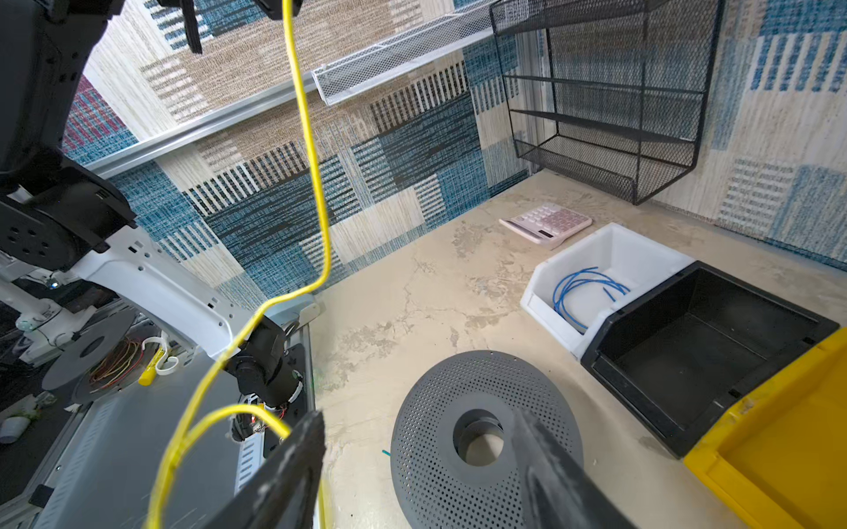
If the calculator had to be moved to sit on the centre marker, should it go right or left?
Left.
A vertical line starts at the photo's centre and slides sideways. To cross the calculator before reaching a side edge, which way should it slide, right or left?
Right.
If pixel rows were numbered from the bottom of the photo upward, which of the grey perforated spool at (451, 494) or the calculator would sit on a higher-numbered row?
The calculator.
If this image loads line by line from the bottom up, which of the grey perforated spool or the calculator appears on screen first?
The grey perforated spool.
